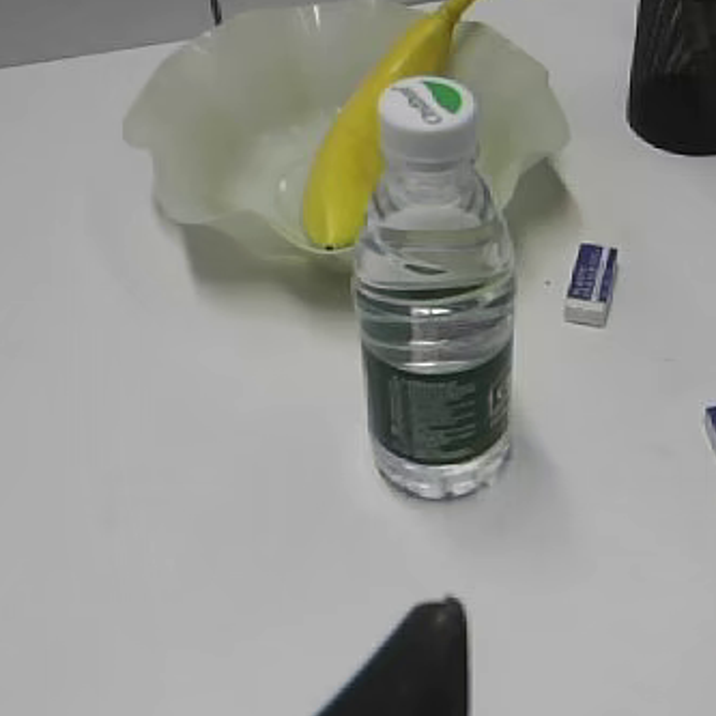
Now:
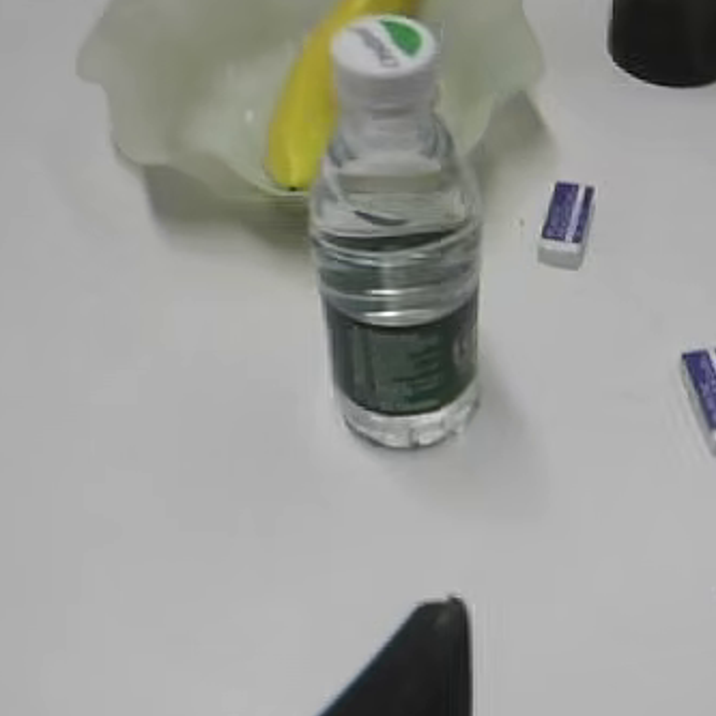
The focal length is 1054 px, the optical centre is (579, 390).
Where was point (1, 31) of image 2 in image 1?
[45, 102]
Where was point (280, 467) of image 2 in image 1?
[314, 516]
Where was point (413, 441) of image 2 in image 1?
[447, 492]
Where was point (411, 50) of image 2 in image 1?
[453, 108]
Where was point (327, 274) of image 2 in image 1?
[368, 324]
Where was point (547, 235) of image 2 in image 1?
[573, 294]
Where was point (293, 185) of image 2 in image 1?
[330, 245]
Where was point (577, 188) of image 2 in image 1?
[601, 249]
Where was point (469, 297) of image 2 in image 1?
[504, 347]
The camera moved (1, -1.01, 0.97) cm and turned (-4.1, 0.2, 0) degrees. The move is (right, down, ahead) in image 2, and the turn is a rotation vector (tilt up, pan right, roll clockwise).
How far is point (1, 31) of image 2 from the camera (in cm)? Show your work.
Same point in image 1: (45, 102)
Lens distortion: small
With the camera's turn undone = (45, 102) rotated by (4.1, -0.2, 0) degrees = (28, 19)
Parallax in x = 28 - 1 = 27 px
Pixels from centre = 28 - 579 = -551 px
Depth = (focal length * move right - pixels from centre * move ahead) / parallax = (1054 * 1 - (-551) * 0.97) / 27 = (1054 - (-534.47)) / 27 = 1588.47 / 27 = 58.8 cm
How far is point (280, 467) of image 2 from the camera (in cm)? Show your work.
Same point in image 1: (314, 516)
Lens distortion: small
With the camera's turn undone = (314, 516) rotated by (4.1, -0.2, 0) degrees = (312, 440)
Parallax in x = 312 - 280 = 32 px
Pixels from centre = 312 - 579 = -267 px
Depth = (focal length * move right - pixels from centre * move ahead) / parallax = (1054 * 1 - (-267) * 0.97) / 32 = (1054 - (-258.99)) / 32 = 1312.99 / 32 = 41.0 cm
